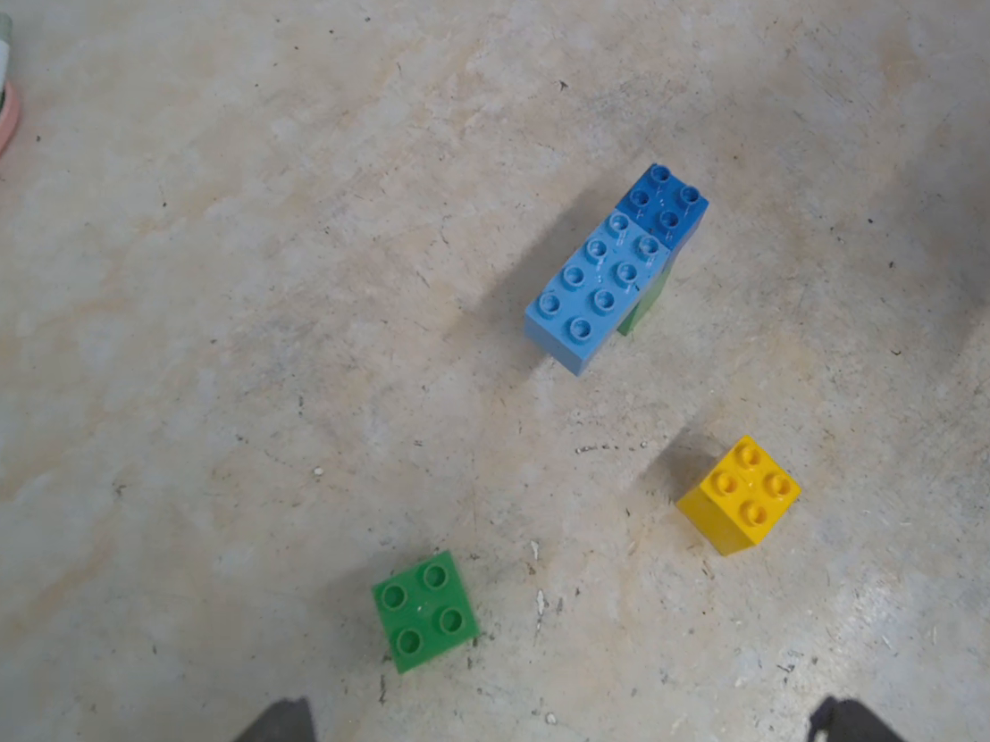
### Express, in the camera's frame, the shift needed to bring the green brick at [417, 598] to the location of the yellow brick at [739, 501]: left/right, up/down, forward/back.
126 millimetres right, 29 millimetres up, 23 millimetres forward.

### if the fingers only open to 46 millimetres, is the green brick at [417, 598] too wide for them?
No.

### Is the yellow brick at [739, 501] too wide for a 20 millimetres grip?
Yes.

